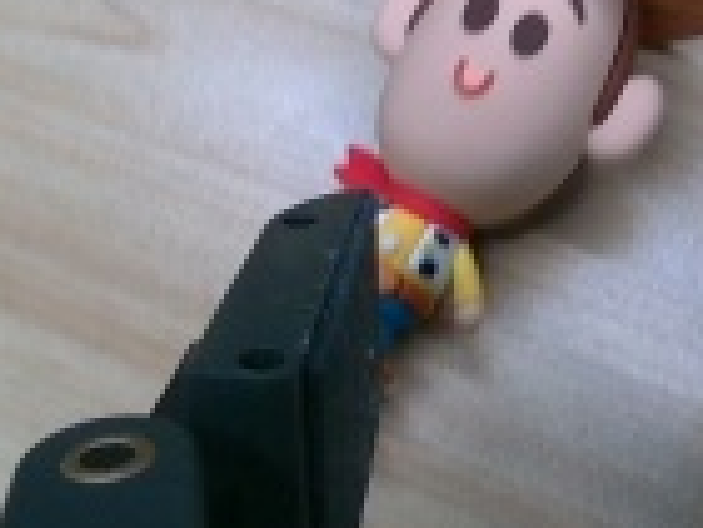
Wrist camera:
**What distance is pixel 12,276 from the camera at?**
Around 14.1 cm

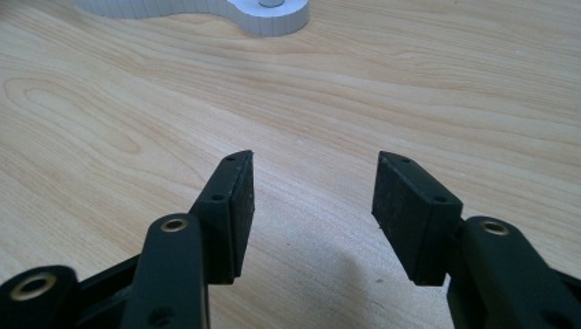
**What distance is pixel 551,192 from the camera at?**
Around 14.1 cm

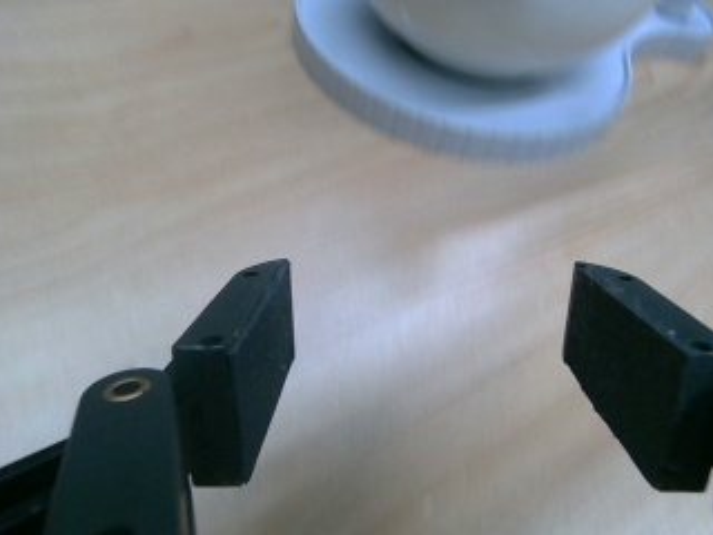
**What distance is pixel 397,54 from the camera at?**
Around 21.3 cm

